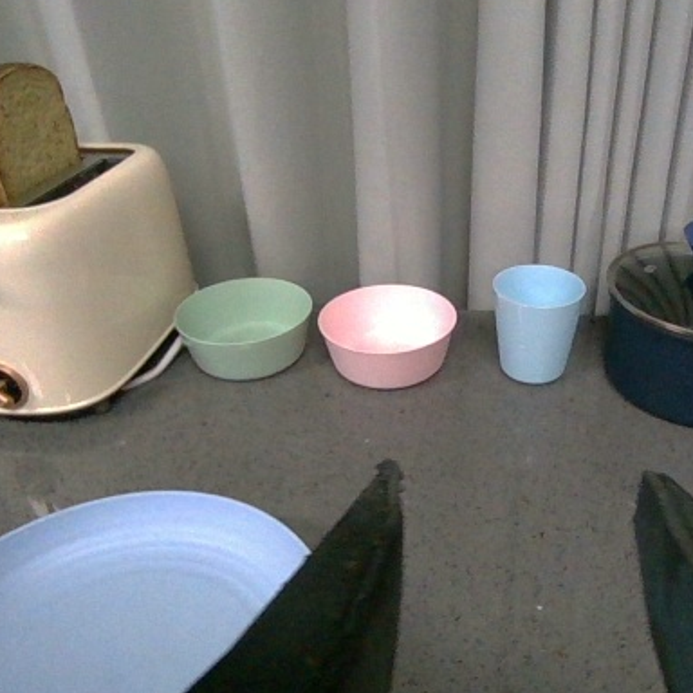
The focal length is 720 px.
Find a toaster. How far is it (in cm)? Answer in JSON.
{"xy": [44, 277], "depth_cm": 49.8}
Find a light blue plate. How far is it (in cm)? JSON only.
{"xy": [80, 621], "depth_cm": 38.5}
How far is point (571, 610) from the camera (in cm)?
40.8
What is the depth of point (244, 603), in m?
0.397
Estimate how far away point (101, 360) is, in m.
0.554
